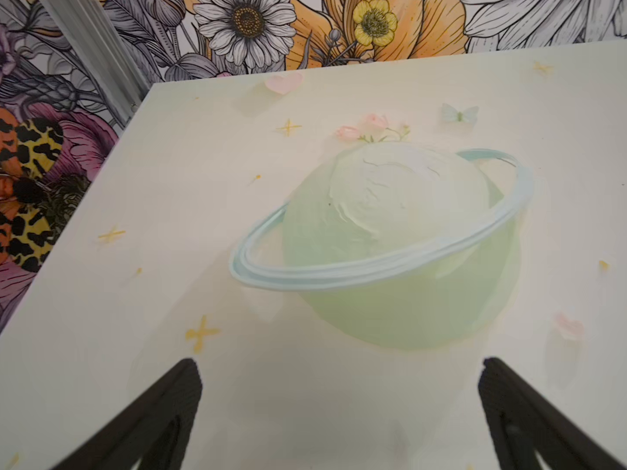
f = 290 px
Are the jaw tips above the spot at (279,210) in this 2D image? No.
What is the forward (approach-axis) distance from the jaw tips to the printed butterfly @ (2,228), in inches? The remaining forward travel before the fingers are even with the printed butterfly @ (2,228) is 6.1 in.
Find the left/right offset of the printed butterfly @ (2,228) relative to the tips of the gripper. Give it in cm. Lining my fingers up with the printed butterfly @ (2,228) takes a sideways move of 29.2 cm left.
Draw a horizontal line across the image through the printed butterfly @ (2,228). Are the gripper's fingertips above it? No.
